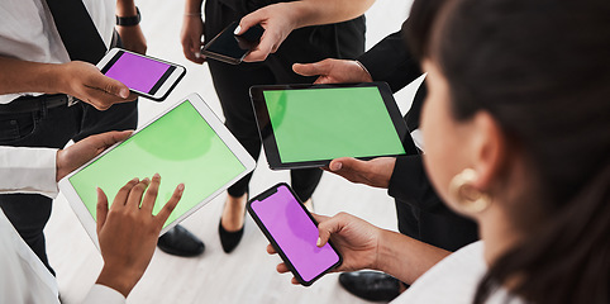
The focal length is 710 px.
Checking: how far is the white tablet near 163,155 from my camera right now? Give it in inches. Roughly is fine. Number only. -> 40
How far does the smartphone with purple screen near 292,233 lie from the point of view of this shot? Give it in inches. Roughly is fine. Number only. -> 39
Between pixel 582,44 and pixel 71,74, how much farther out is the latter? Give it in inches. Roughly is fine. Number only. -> 16
